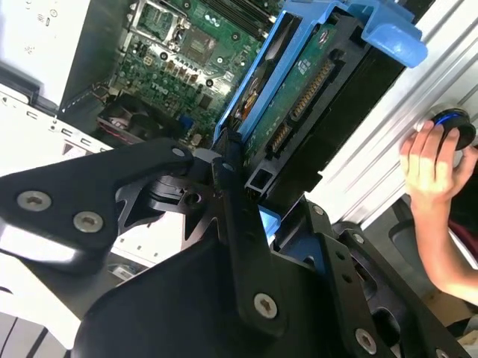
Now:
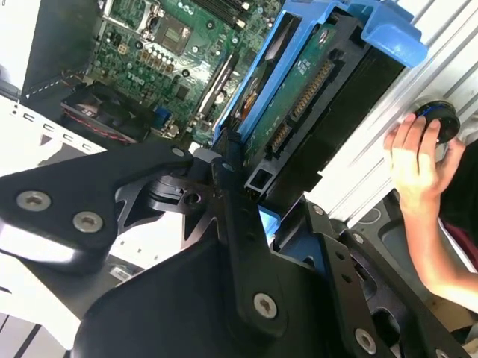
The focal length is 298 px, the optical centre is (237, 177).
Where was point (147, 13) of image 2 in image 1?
[174, 26]
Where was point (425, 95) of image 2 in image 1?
[440, 102]
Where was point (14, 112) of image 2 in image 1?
[52, 127]
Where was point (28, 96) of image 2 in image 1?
[63, 110]
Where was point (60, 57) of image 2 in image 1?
[91, 70]
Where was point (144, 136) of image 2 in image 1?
hidden
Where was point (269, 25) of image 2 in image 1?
hidden
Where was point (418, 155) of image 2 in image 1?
[436, 162]
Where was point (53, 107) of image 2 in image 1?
[87, 120]
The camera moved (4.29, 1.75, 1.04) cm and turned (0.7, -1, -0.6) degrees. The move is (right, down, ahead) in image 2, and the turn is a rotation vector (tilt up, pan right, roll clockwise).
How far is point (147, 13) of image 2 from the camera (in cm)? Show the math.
In image 1: (174, 26)
Lens distortion: small
Without the rotation = (174, 26) rotated by (-0.7, 1, 0.6) degrees = (181, 30)
Shift in x = 181 − 147 = 34 px
Pixels from centre = 181 − 237 = -56 px
Depth = (focal length × move right − pixels from centre × move ahead) ÷ shift = (298 × 4.29 − (-56) × 1.04) ÷ 34 = (1278.42 − (-58.24)) ÷ 34 = 1336.66 ÷ 34 = 39.3 cm
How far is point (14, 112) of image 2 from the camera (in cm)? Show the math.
In image 1: (52, 127)
Lens distortion: small
Without the rotation = (52, 127) rotated by (-0.7, 1, 0.6) degrees = (60, 129)
Shift in x = 60 − 14 = 46 px
Pixels from centre = 60 − 237 = -177 px
Depth = (focal length × move right − pixels from centre × move ahead) ÷ shift = (298 × 4.29 − (-177) × 1.04) ÷ 46 = (1278.42 − (-184.08)) ÷ 46 = 1462.5 ÷ 46 = 31.8 cm
